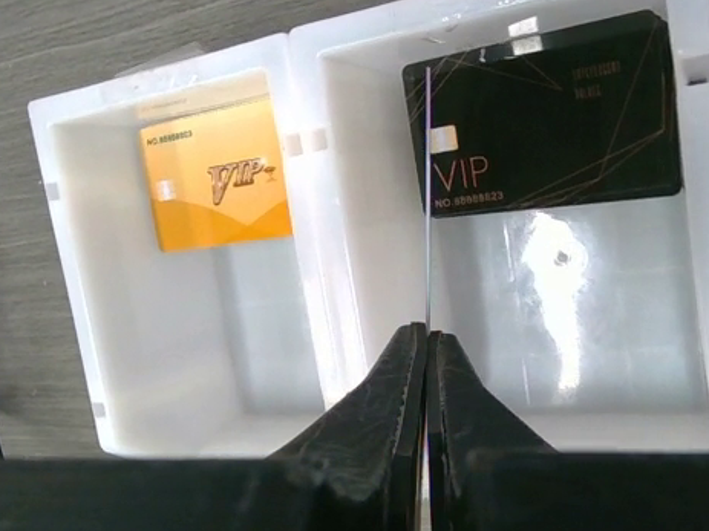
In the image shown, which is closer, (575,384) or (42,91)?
(575,384)

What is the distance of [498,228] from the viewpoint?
266mm

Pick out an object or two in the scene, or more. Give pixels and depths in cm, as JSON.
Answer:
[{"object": "white bin", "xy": [313, 251], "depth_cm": 21.8}, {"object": "thin card", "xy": [429, 204], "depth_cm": 23.6}, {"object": "black card", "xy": [548, 110], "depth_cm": 21.0}, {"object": "orange card", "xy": [218, 181], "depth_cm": 28.2}]

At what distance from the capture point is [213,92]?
0.24 meters

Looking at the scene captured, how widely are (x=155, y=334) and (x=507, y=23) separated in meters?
0.20

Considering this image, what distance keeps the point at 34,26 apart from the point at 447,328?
27.5 centimetres

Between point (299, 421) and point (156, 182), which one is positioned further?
point (299, 421)

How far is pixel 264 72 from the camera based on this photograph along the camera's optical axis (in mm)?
218

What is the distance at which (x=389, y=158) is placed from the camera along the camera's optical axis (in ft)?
0.75

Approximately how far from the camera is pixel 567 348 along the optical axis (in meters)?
0.26

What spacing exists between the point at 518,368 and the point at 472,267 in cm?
4.7

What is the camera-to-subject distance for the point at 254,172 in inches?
10.72

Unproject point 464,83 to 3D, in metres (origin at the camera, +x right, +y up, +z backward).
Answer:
(0.038, 0.062, -0.222)

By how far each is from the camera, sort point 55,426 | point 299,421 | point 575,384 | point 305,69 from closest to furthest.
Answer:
point 305,69, point 575,384, point 299,421, point 55,426

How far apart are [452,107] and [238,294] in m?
0.16

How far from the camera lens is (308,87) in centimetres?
20.9

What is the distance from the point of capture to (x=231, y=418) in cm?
33.8

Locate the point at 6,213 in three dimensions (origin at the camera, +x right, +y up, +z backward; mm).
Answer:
(-199, 30, -408)
